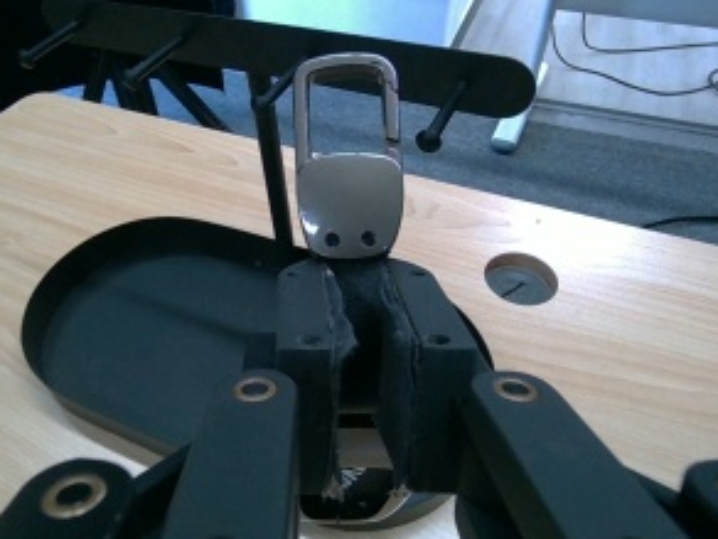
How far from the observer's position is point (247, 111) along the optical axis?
175.2cm

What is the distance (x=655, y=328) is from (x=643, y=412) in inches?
2.59

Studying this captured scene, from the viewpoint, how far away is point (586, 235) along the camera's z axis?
16.54 inches

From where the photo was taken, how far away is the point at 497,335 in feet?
1.164

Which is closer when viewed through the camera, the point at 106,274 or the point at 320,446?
the point at 320,446

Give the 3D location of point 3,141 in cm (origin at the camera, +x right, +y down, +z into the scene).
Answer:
(-35.5, -12.8, 50.0)

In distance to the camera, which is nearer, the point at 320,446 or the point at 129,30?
the point at 320,446

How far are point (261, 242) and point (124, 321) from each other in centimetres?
10.9

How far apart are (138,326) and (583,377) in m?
0.285

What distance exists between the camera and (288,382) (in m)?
0.072

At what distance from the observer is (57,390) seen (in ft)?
0.953

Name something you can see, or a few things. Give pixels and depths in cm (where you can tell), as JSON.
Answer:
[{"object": "silver carabiner keychain", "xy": [347, 163]}, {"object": "black oval tray", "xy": [116, 335], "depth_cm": 34.5}, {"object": "peg rack", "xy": [279, 47], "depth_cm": 22.8}]

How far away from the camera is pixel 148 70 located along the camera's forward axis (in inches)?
8.81

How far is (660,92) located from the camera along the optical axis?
1775mm

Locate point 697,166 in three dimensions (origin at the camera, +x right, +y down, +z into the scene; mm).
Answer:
(901, -277, 1524)

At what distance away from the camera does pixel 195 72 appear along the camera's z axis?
151.4 centimetres

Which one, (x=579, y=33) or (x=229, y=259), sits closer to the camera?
(x=229, y=259)

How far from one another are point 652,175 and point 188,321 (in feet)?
4.828
